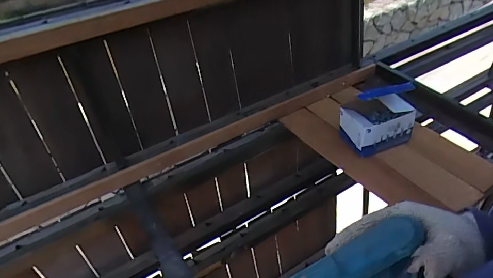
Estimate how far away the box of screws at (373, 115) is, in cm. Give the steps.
Endpoints: (339, 120), (415, 119)
Actual size ≈ 15.4 cm
Apparent size = sqrt((415 - 339)^2 + (120 - 119)^2) = 76 px
Focal length ≈ 360 px
Depth = focal length * actual size / apparent size = 360 * 15.4 / 76 = 72.9 cm
